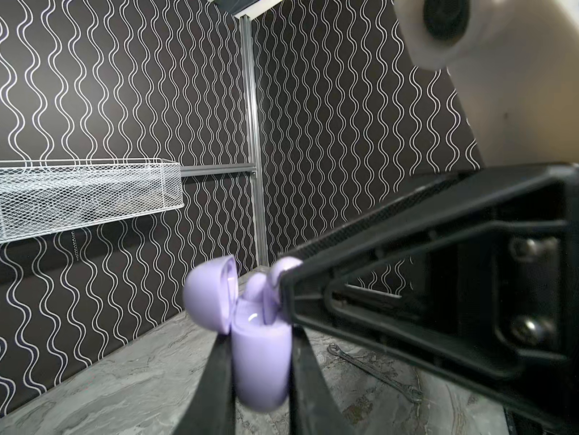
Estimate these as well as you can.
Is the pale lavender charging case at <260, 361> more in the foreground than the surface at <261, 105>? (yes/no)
Yes.
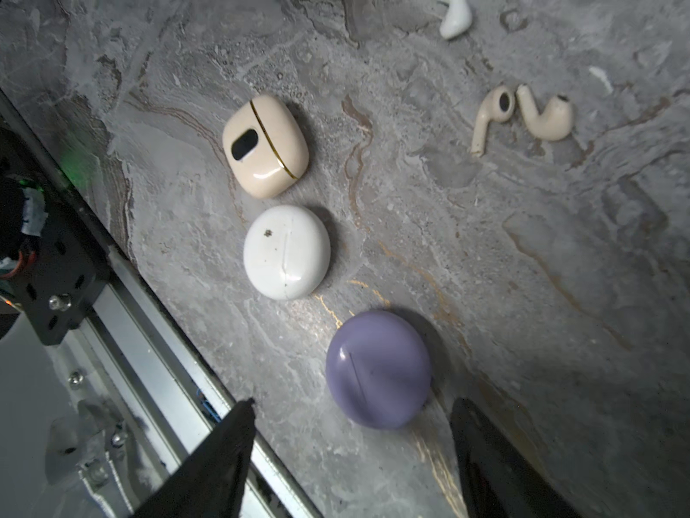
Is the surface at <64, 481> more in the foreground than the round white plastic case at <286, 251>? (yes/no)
No.
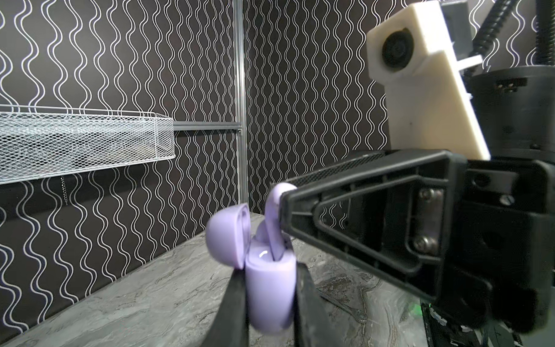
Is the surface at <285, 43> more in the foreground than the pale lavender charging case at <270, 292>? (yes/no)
No.
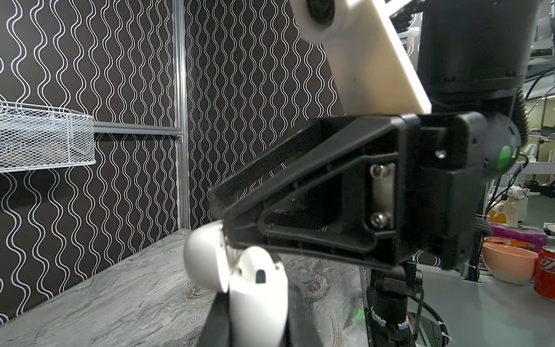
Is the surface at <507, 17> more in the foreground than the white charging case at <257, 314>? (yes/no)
No.
